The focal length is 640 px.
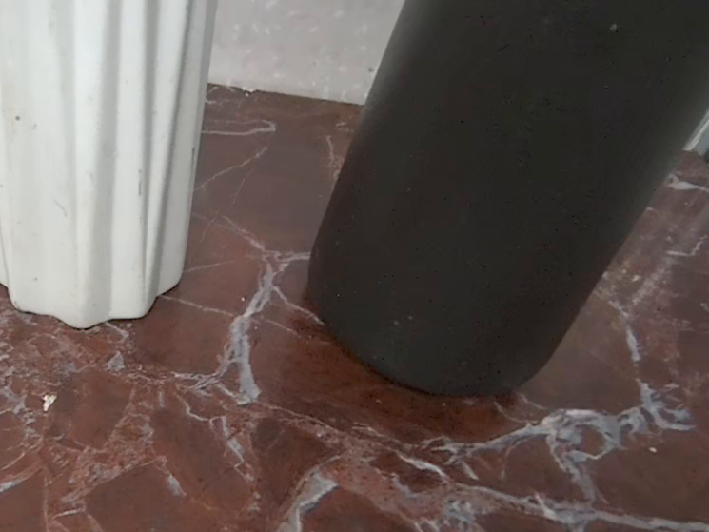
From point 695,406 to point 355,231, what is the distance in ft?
0.507

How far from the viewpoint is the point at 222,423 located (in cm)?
21.6

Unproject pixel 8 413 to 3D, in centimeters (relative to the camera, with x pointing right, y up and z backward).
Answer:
(-11.4, -4.5, -19.0)

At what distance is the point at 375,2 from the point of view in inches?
17.14

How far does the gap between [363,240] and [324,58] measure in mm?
242

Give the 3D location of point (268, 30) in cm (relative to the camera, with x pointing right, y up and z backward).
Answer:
(-5.9, 13.8, -43.2)

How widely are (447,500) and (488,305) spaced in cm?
6.1

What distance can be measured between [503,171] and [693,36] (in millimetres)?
47

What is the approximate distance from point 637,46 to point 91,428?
177mm

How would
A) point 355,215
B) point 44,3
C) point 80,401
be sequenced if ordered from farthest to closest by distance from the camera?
point 355,215, point 80,401, point 44,3

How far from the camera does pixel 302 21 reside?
1.418ft

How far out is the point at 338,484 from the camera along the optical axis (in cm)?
21.2

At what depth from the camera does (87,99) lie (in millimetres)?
177

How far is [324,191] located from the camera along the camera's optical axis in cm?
34.0

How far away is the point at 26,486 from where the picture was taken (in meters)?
0.174

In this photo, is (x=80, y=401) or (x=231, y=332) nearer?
(x=80, y=401)

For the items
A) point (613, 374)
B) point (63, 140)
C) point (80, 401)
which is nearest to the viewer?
point (63, 140)

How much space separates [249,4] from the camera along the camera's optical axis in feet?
1.378

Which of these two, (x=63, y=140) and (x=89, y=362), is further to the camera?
(x=89, y=362)

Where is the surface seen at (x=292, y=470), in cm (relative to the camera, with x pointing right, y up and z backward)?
(-2.1, -6.4, -21.1)

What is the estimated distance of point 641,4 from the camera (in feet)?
0.584

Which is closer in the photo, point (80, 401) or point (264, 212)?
point (80, 401)
